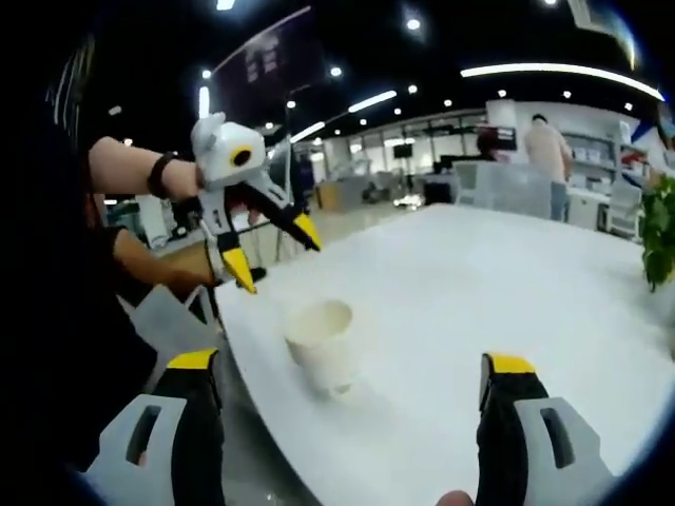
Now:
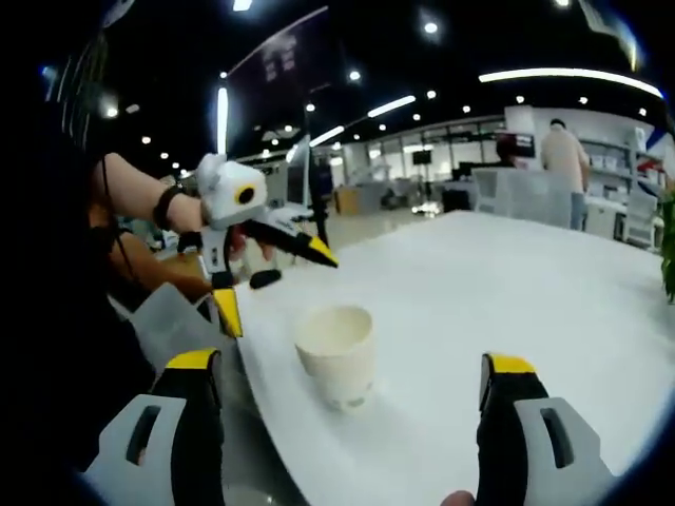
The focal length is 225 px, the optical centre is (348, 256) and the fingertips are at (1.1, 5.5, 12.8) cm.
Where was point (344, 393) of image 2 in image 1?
[332, 381]
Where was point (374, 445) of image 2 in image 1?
[363, 429]
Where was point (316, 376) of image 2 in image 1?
[305, 366]
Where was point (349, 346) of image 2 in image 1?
[335, 337]
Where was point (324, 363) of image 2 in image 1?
[312, 353]
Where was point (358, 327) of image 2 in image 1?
[342, 319]
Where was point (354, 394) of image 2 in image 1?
[342, 382]
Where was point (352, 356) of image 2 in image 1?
[339, 347]
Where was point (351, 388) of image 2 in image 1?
[339, 376]
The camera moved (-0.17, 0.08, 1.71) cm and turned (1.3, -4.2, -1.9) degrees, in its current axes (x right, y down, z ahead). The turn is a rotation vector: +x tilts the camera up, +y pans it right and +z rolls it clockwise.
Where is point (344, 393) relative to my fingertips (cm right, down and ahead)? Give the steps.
Same point in image 1: (332, 381)
Lens distortion: too large to triangulate
Depth by eye ≈ 18.6 cm
Right of the camera ≈ -0.4 cm
Down from the camera ≈ 13.1 cm
Offset = (right, down, depth) - fingertips = (-0.4, 13.1, 18.6) - (1.1, 5.5, 12.8) = (-1.5, 7.6, 5.8) cm
Is that point where the fingertips would close? no
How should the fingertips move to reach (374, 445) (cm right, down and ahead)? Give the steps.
Same point in image 1: (363, 429)
Lens distortion: too large to triangulate
Depth by eye ≈ 16.6 cm
Right of the camera ≈ 2.7 cm
Down from the camera ≈ 19.1 cm
Offset = (right, down, depth) - fingertips = (2.7, 19.1, 16.6) - (1.1, 5.5, 12.8) = (1.6, 13.6, 3.8) cm
Is that point where the fingertips would close? no
